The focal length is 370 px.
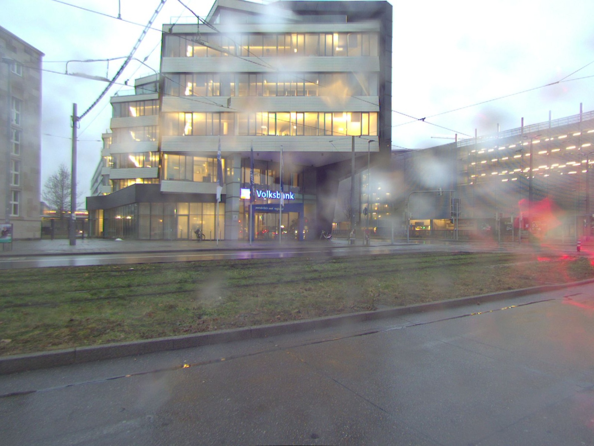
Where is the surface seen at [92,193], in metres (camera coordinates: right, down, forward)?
(-29.35, -4.11, 52.42)

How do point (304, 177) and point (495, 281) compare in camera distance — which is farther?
point (304, 177)

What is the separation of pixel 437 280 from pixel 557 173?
81179mm

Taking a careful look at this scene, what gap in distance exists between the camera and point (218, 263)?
1348 cm

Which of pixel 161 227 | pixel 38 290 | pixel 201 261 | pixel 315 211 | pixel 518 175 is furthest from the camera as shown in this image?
pixel 518 175

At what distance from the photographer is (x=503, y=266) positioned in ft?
41.8

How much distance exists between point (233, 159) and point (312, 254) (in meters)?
20.6

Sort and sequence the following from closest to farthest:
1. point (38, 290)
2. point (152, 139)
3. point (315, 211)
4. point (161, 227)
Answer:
point (38, 290), point (161, 227), point (315, 211), point (152, 139)

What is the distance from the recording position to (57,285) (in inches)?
314

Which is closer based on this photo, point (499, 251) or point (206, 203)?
point (499, 251)

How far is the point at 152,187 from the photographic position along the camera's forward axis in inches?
1479

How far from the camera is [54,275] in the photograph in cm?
976

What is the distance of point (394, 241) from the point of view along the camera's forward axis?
31213 mm

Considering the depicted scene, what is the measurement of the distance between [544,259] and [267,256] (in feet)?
39.7

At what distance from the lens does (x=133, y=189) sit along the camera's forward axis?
37479 millimetres

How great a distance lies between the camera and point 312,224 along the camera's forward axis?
142 feet

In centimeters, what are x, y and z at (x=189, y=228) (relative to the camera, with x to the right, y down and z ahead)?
(-1011, 45, 3428)

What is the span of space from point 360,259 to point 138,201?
2986cm

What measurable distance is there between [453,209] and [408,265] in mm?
36460

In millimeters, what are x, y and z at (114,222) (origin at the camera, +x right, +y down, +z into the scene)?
(-23248, -14, 46529)

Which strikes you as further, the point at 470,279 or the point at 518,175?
the point at 518,175

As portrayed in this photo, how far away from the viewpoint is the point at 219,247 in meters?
21.0

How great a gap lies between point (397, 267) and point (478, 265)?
2.93 metres
